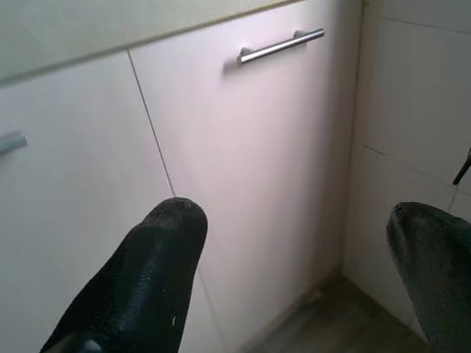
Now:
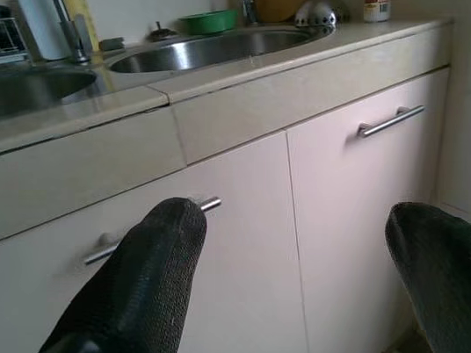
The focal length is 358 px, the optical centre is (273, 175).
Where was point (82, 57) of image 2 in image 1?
out of view
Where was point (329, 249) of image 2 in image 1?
[218, 196]
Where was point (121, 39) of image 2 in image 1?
out of view
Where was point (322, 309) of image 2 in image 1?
[218, 259]
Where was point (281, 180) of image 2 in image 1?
[134, 115]
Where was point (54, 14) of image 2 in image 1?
out of view
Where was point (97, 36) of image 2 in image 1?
out of view
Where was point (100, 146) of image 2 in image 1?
out of view
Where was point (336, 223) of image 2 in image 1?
[224, 167]
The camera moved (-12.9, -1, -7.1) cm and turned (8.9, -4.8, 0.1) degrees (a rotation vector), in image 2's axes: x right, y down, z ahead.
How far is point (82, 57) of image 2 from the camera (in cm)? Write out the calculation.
In image 1: out of view, so can't triangulate
Depth ≈ 63.9 cm
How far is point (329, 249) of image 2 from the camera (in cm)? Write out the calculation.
In image 1: (218, 196)
Lens distortion: small
Without the rotation = (218, 196) rotated by (-8.9, 4.8, -0.1) degrees = (248, 252)
Disparity in x = 248 − 329 = -81 px
Pixels from centre = 248 − 273 = -25 px
Depth = (focal length × move right − pixels from centre × move ahead) ÷ disparity = (358 × (-12.9) − (-25) × (-7.1)) ÷ (-81) = (-4618.2 − 177.5) ÷ (-81) = -4795.7 ÷ (-81) = 59.2 cm
